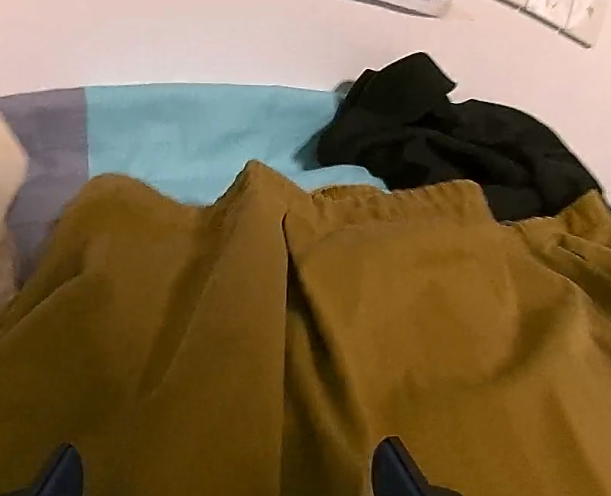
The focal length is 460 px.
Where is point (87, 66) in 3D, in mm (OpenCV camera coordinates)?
(-155, -144, 302)

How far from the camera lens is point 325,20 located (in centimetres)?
35.8

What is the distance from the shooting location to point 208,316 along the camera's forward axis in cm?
15.4

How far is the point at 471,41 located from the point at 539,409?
39.0cm

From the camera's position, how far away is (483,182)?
1.226 feet

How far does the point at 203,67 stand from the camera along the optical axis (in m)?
0.34

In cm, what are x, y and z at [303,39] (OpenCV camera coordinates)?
(0.5, -17.7, 36.3)

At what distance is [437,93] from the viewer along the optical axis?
0.35 metres

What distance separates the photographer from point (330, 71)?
393mm

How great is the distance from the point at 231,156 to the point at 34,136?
0.15m

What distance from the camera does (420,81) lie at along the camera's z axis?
350 millimetres

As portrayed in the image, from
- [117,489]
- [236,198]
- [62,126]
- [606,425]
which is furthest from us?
[62,126]

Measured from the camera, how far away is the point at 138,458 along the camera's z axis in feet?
0.37

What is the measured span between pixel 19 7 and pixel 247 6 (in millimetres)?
170

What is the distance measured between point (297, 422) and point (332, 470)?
0.02 metres

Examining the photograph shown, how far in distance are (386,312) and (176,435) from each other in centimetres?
10.1

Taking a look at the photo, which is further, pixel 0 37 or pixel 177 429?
pixel 0 37

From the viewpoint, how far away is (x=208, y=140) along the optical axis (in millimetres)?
351

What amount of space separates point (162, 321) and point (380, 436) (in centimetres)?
8.6

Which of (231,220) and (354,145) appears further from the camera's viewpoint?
(354,145)

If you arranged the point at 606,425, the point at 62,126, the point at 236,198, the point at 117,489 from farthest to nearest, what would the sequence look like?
the point at 62,126 > the point at 236,198 > the point at 606,425 > the point at 117,489

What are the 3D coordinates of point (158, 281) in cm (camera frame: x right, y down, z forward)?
(-5.7, 1.3, 17.4)

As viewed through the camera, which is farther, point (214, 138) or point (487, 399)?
point (214, 138)
